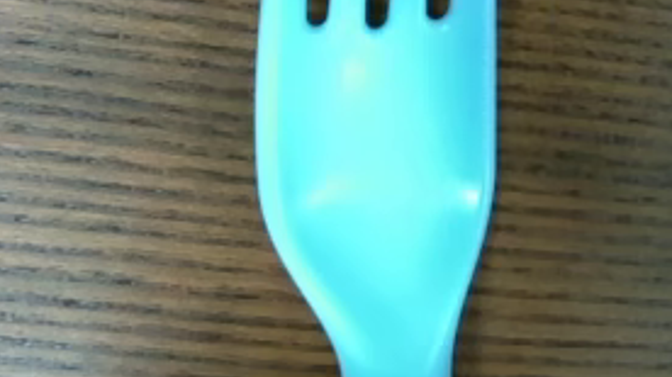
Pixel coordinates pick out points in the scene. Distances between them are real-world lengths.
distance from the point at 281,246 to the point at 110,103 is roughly 0.9 inches
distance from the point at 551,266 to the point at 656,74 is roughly 1.0 inches
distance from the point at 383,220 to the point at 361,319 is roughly 0.5 inches
